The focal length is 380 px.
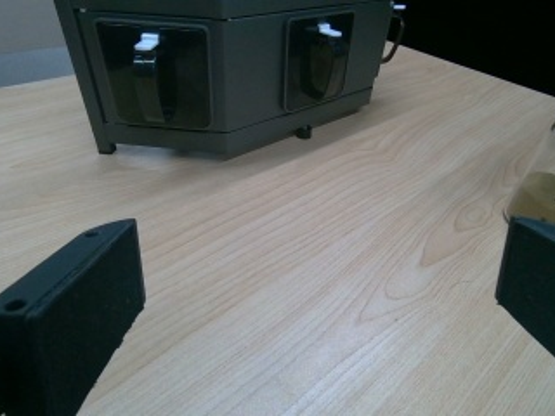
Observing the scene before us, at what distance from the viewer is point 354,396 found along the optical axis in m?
0.19

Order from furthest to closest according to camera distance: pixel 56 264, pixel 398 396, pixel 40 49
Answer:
pixel 40 49
pixel 398 396
pixel 56 264

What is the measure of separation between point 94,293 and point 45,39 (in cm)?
172.8

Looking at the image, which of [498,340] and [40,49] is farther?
[40,49]

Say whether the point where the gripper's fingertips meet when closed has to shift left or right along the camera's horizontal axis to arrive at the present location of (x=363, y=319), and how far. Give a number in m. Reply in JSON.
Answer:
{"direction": "right", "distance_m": 0.041}

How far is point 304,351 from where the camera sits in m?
0.20

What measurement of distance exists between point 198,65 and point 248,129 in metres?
0.07

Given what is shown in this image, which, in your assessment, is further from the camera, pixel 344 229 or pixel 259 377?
pixel 344 229

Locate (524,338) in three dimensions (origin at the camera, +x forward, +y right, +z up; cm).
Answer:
(21.8, 14.5, -7.7)

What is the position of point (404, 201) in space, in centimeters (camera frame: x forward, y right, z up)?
(32.2, 10.9, 0.5)

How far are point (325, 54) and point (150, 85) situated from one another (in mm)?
154

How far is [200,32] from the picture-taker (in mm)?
273

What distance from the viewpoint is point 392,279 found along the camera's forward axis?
9.80 inches

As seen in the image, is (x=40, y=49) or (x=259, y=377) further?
(x=40, y=49)

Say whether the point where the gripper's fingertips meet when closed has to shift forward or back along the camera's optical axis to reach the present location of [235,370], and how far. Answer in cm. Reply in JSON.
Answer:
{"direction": "forward", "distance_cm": 7.9}

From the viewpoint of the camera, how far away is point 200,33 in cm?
27.3

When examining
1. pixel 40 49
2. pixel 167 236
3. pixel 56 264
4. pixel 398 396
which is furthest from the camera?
pixel 40 49

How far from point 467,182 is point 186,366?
0.30m

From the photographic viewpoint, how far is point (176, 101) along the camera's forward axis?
1.002 ft

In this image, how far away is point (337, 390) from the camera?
0.19m

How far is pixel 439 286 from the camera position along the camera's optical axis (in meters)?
0.25

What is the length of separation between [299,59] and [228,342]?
251 mm

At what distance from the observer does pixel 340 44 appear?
330mm

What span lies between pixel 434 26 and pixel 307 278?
0.90 m

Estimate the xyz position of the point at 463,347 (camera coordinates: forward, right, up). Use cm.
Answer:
(21.2, 10.6, -7.9)

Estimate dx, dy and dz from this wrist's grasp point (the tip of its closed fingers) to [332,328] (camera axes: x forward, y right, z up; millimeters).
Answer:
(103, 21, -62)

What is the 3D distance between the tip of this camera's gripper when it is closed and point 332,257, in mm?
154
